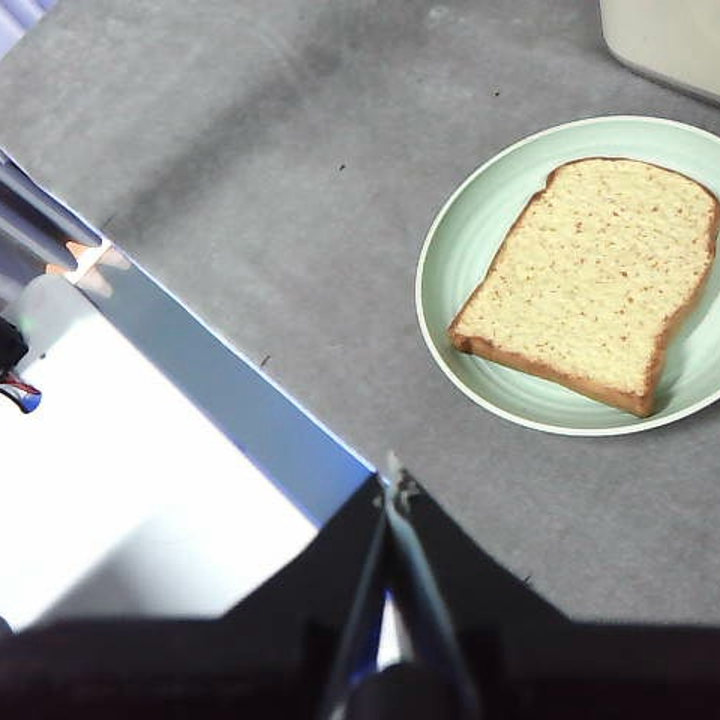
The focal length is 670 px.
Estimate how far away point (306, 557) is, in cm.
9.4
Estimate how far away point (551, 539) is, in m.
0.34
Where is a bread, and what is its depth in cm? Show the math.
Location: (597, 273)
Endpoints: (506, 236), (690, 310)
Span in pixels = sqrt((690 - 506)^2 + (310 - 236)^2) = 198 px
Real span: about 11.0 cm
Distance = focal length * real span / span in pixels = 670 * 11.0 / 198 = 37.2 cm
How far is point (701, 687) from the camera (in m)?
0.05
